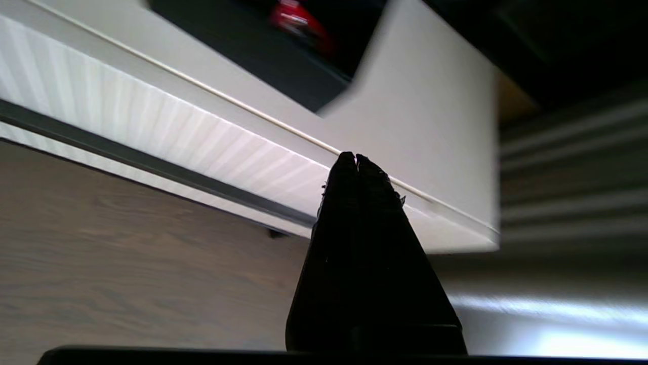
more distant: pixel (48, 131) or pixel (125, 184): pixel (125, 184)
pixel (94, 135) depth (mm): 331
line length pixel (26, 44) to pixel (61, 128) (mm): 130
lens-to-pixel (61, 128) distance (mm): 321
